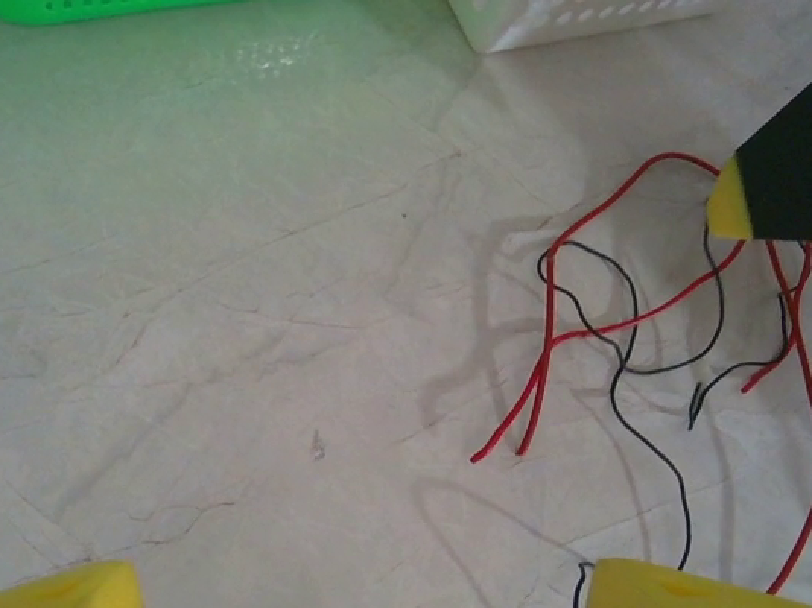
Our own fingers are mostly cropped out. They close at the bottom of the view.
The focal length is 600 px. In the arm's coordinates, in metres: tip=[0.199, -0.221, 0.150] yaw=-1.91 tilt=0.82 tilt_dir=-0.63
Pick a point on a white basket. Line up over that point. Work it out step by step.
White basket: at (494, 23)
Where the gripper would land: (252, 577)
Error right in the picture ~ 0.100 m
Error up in the picture ~ 0.255 m
Picture right, in the arm's axes = (cos(yaw), sin(yaw)) = (cos(-1.91), sin(-1.91)) = (-0.333, -0.943)
Picture up, in the arm's axes = (-sin(yaw), cos(yaw)) = (0.943, -0.333)
Move = error right * picture right + error up * picture up = 0.100 * (-0.333, -0.943) + 0.255 * (0.943, -0.333) = (0.207, -0.179) m
Target = tip + move = (0.199, -0.221) + (0.207, -0.179) = (0.406, -0.400) m
Length of the move = sqrt(0.207**2 + (-0.179)**2) = 0.274 m
Lined up before the move (within 0.02 m)? 0.274 >= 0.02, so no
